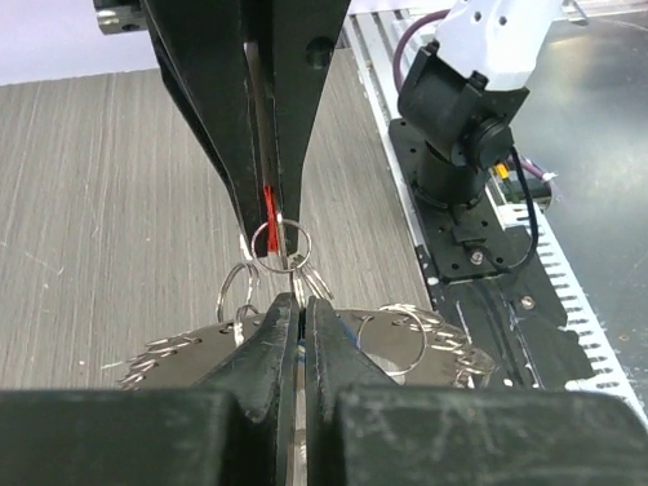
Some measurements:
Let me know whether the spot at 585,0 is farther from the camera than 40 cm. Yep
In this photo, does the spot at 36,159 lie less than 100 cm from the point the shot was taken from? Yep
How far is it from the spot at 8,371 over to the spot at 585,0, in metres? 0.802 m
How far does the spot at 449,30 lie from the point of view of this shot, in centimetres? 36.3 cm
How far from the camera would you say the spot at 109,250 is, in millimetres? 461 mm
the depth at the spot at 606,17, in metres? 0.668 m
